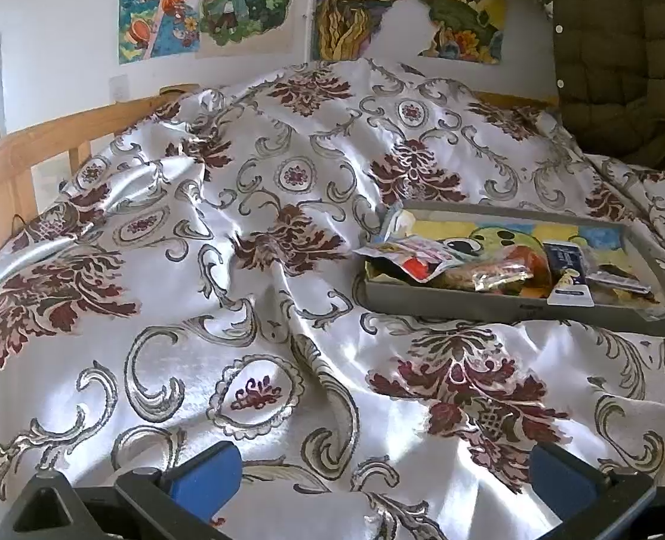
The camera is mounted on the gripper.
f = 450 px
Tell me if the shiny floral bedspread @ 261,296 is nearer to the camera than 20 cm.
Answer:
No
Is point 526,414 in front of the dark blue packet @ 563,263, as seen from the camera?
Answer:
Yes
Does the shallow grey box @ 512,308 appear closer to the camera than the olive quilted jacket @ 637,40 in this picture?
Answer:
Yes
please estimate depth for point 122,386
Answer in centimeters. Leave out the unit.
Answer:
24.7
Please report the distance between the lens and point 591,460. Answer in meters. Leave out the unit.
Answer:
0.245
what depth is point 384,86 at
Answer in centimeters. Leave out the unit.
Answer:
82.0
